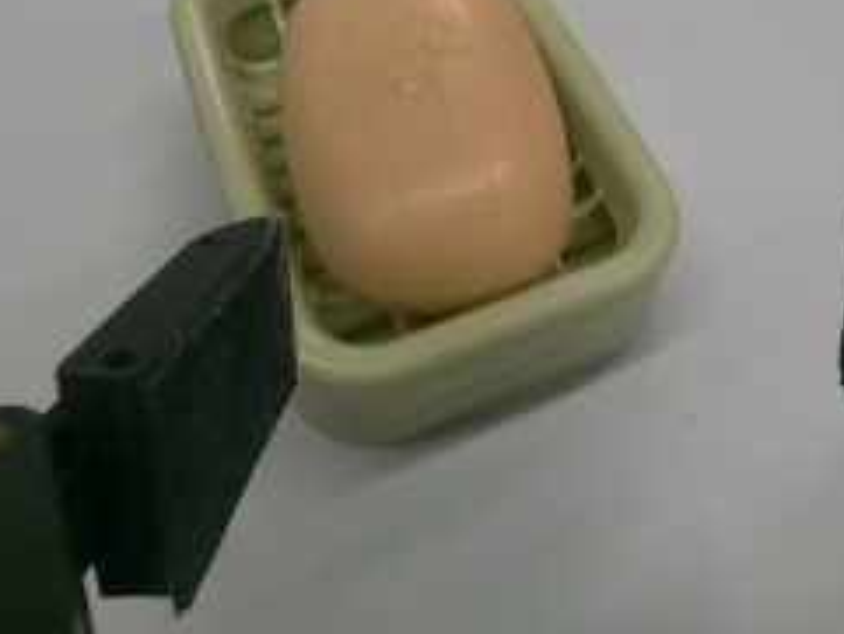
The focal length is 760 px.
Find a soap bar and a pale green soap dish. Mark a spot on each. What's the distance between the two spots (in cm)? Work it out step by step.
Soap bar: pixel (422, 124), depth ~ 14.6 cm
Pale green soap dish: pixel (400, 373), depth ~ 13.4 cm
Offset in the image plane ~ 4.5 cm
Depth offset = 14.6 - 13.4 = 1.2 cm
Straight-line distance = sqrt(offset in the image plane**2 + depth offset**2) = sqrt(4.5**2 + 1.2**2) = 4.7 cm
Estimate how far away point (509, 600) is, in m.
0.142
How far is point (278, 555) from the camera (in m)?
0.145
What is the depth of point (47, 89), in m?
0.204
